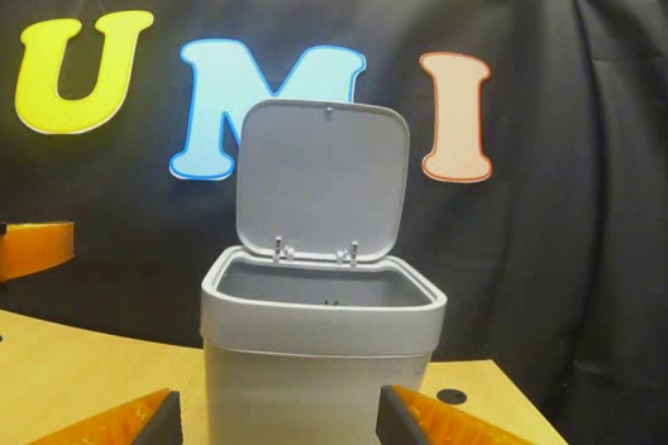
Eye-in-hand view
What is the depth value of the lid at (321, 172)?
Answer:
The lid at (321, 172) sits about 44.7 centimetres away.
Could you tell me whether the lid at (321, 172) would fit into a gap 9.9 centimetres wide? Yes or no?
Answer:
no
How far is the garbage bin at (321, 311) away from the lid at (321, 172)?
Answer:
Roughly 22.1 centimetres.
